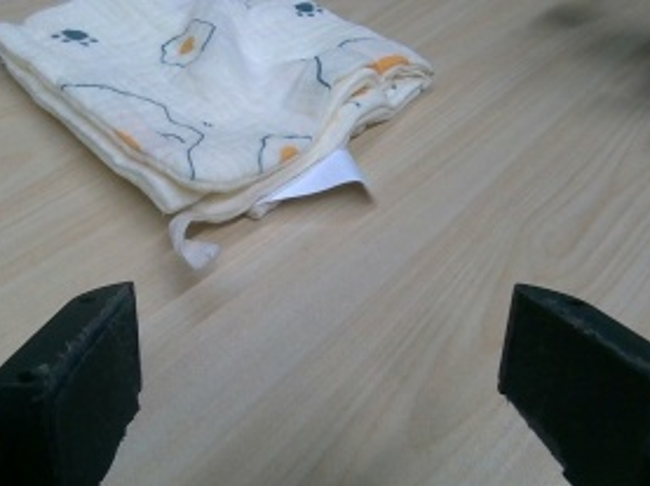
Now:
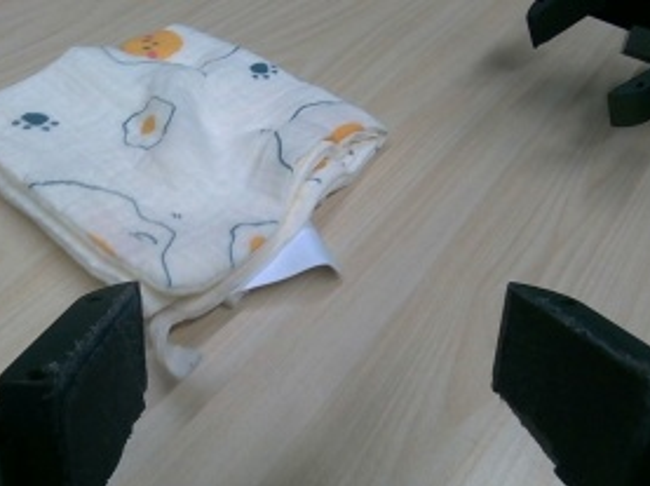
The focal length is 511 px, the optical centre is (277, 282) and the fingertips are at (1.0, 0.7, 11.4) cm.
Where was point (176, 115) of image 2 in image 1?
[215, 35]
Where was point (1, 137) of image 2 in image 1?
[39, 46]
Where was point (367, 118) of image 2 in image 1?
[413, 55]
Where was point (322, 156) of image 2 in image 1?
[363, 82]
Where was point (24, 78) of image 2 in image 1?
[69, 2]
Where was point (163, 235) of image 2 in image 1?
[191, 137]
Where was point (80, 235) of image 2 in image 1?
[107, 132]
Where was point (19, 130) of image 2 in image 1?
[58, 42]
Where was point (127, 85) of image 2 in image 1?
[169, 11]
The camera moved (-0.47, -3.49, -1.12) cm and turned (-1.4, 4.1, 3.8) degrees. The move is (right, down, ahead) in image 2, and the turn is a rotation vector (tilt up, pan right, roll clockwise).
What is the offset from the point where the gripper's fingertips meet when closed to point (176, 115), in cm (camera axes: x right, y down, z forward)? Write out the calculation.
Same point in image 1: (215, 35)
Lens distortion: small
Without the rotation = (215, 35) rotated by (1.4, -4.1, -3.8) degrees = (159, 22)
Shift in y = 22 - 115 = -93 px
Pixels from centre = 22 - 282 = -260 px
Depth = (focal length × move down - pixels from centre × move ahead) / shift = (511 × (-3.49) - (-260) × (-1.12)) / (-93) = (-1783.39 - 291.2) / (-93) = -2074.59 / (-93) = 22.3 cm
Right of the camera = (x - centre x) × depth / focal length = (176 - 277) × 22.3 / 511 = -4.4 cm
Down from the camera = (y - centre y) × depth / focal length = (115 - 282) × 22.3 / 511 = -7.3 cm
From the fingertips = (right, down, depth) - fingertips = (-4.4, -7.3, 22.3) - (1.0, 0.7, 11.4) = (-5.4, -8.0, 10.9) cm
Between the fingers? no
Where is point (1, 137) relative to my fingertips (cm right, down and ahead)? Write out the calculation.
Same point in image 1: (39, 46)
Lens distortion: small
Without the rotation = (39, 46) rotated by (1.4, -4.1, -3.8) degrees = (-27, 40)
Shift in y = 40 - 137 = -97 px
Pixels from centre = 40 - 282 = -242 px
Depth = (focal length × move down - pixels from centre × move ahead) / shift = (511 × (-3.49) - (-242) × (-1.12)) / (-97) = (-1783.39 - 271.04) / (-97) = -2054.43 / (-97) = 21.2 cm
Right of the camera = (x - centre x) × depth / focal length = (1 - 277) × 21.2 / 511 = -11.5 cm
Down from the camera = (y - centre y) × depth / focal length = (137 - 282) × 21.2 / 511 = -6.0 cm
From the fingertips = (right, down, depth) - fingertips = (-11.5, -6.0, 21.2) - (1.0, 0.7, 11.4) = (-12.5, -6.7, 9.8) cm
Between the fingers? no
